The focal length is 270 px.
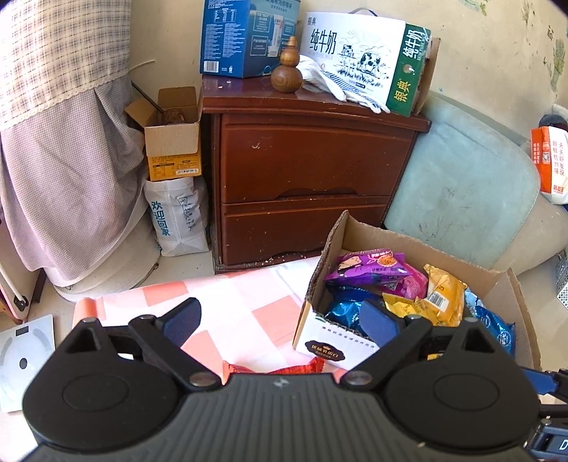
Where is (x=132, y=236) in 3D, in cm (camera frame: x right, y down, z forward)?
(-38.5, -0.6, 61.5)

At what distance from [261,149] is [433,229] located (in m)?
0.42

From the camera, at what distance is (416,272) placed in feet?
1.06

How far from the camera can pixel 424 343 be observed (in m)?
0.08

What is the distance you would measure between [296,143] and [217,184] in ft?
0.56

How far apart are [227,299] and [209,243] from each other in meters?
0.49

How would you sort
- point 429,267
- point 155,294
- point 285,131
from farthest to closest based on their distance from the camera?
point 285,131
point 429,267
point 155,294

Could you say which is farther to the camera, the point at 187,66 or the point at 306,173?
the point at 187,66

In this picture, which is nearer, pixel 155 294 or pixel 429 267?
pixel 155 294

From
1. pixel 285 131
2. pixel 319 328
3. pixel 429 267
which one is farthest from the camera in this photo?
pixel 285 131

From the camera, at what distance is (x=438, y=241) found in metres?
0.52

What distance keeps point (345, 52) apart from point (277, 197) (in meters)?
0.38

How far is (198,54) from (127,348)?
808 mm

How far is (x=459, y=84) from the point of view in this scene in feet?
2.67

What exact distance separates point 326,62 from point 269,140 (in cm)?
31.2

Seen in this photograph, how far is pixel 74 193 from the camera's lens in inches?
16.02

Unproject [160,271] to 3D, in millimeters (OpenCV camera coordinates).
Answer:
(-348, 93, 708)

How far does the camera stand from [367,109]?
432mm

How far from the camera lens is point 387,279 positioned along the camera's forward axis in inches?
10.40

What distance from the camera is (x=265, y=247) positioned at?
0.63 m

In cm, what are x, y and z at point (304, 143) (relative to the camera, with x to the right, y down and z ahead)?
(4.5, -18.0, 47.3)

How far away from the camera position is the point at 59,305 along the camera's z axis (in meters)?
0.54

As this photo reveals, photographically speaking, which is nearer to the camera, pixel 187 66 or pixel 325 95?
pixel 325 95
